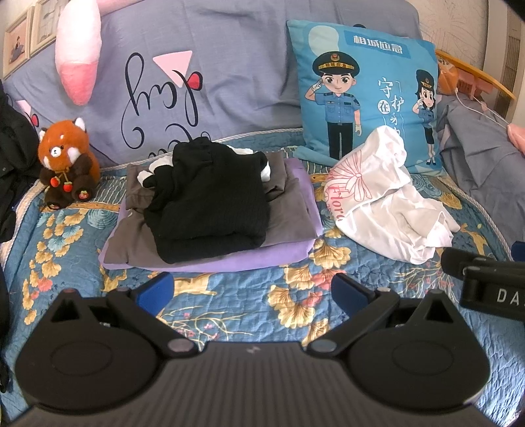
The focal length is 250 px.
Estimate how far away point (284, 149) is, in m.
0.570
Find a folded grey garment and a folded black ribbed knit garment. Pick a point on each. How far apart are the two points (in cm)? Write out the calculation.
Folded grey garment: at (289, 210), depth: about 33.2 cm
Folded black ribbed knit garment: at (210, 204), depth: about 30.9 cm
Gap across the image: about 10.3 cm
Depth gap = 33.2 - 30.9 = 2.3 cm
Distance = sqrt(gap across the image^2 + depth gap^2) = sqrt(10.3^2 + 2.3^2) = 10.6 cm
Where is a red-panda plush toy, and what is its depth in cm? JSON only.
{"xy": [67, 161], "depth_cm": 46.4}
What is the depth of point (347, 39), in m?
0.414
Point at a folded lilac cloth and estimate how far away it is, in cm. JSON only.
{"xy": [272, 256], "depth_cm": 32.7}
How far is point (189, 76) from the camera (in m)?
0.519
